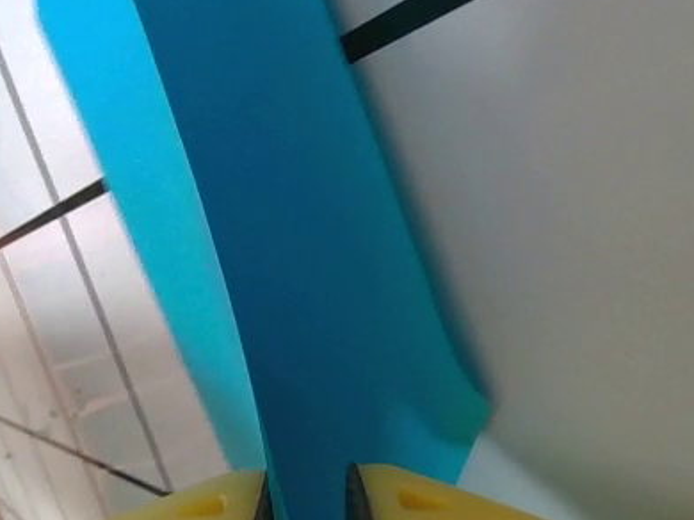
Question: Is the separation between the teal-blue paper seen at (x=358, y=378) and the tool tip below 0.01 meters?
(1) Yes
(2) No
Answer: (2) No

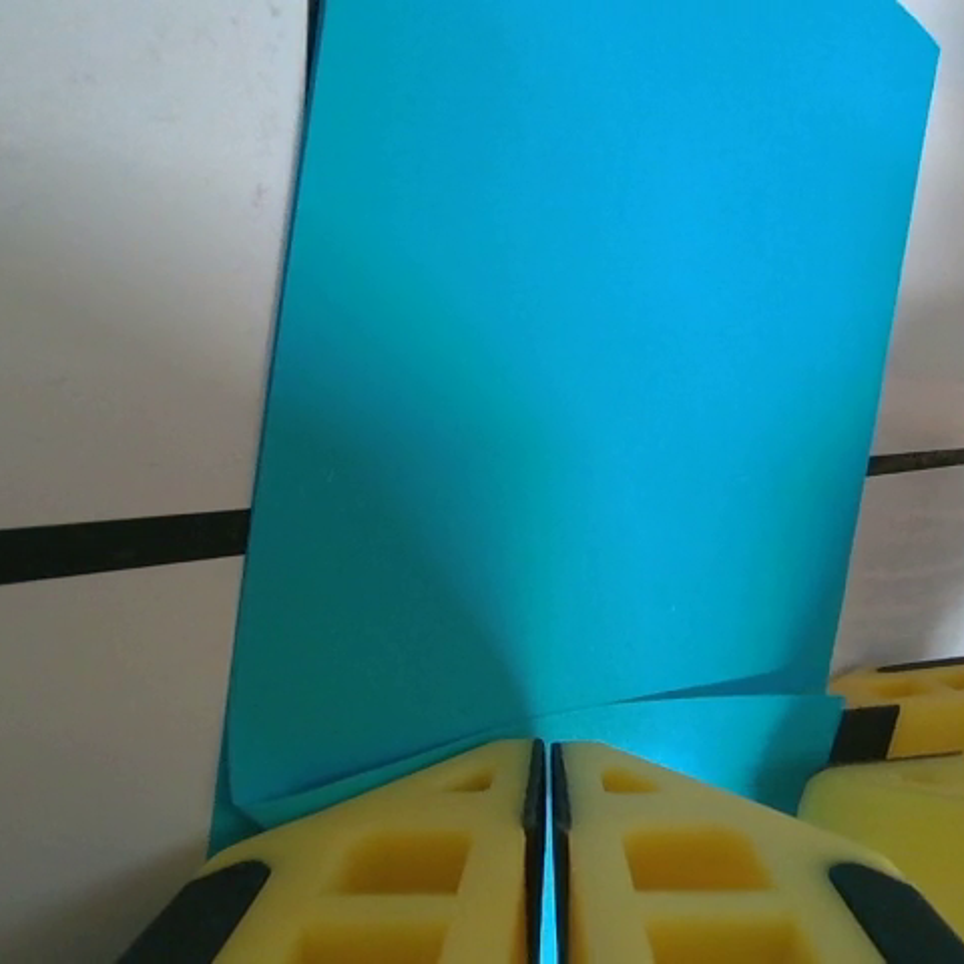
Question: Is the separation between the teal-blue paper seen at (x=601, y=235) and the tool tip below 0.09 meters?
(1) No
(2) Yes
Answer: (2) Yes

